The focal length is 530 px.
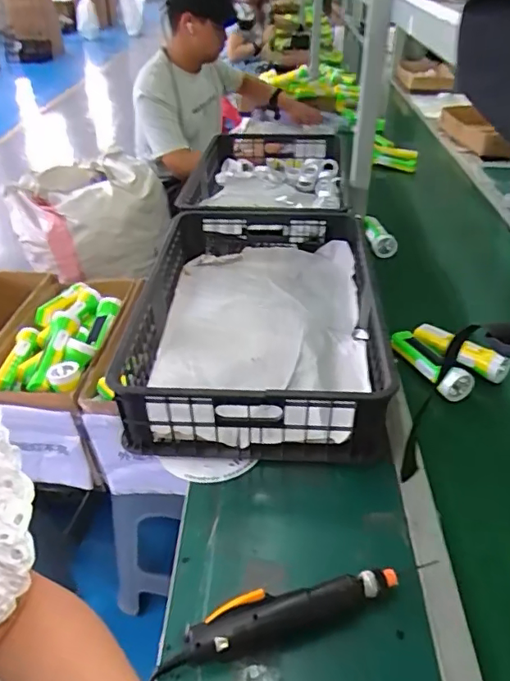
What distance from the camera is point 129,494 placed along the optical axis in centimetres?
104.1

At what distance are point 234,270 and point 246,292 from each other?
0.091 metres

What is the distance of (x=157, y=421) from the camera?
0.761 m

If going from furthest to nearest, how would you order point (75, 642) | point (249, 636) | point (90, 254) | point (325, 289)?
point (90, 254)
point (325, 289)
point (249, 636)
point (75, 642)

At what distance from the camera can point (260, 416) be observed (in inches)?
28.81

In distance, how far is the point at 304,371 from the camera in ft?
3.002

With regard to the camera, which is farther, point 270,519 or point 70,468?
point 70,468

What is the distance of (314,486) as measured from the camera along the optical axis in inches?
29.83

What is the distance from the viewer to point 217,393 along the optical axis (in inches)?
28.20

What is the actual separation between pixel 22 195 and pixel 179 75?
59.0 cm

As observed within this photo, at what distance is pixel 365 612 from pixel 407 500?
6.83 inches

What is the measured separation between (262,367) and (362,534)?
13.18 inches

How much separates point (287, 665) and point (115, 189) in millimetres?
1329

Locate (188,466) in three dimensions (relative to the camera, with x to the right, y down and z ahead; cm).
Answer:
(-9.8, 18.4, 77.6)

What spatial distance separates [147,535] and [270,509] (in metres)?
0.801

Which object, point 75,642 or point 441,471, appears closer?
point 75,642

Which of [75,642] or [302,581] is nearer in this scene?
[75,642]

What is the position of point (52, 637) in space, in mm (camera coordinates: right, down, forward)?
(-128, 188, 336)

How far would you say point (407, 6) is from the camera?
83.2cm

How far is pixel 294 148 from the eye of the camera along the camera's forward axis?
1519 millimetres

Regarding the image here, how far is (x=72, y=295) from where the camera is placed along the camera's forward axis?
1.151m

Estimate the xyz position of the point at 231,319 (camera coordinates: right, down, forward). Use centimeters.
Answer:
(-4.6, -4.1, 104.2)

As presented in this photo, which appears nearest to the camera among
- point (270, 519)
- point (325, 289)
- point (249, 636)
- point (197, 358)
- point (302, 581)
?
point (249, 636)
